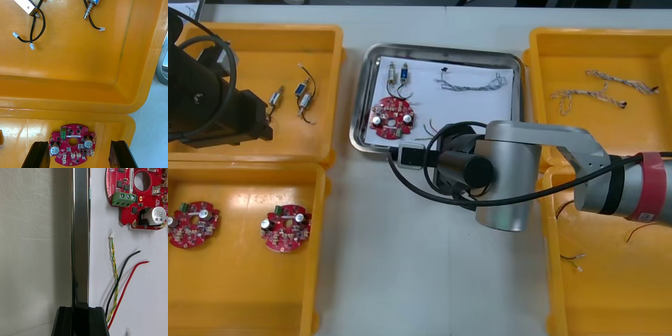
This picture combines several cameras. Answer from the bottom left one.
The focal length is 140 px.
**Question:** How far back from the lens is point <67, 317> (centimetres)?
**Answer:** 8.9 cm

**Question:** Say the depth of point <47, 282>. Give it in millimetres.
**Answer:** 114 mm

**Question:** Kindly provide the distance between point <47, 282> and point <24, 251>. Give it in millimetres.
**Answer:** 31 mm

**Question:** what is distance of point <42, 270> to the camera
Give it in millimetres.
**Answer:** 111 mm

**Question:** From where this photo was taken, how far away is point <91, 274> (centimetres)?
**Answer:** 13.1 cm

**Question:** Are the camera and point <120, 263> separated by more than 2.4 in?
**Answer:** yes

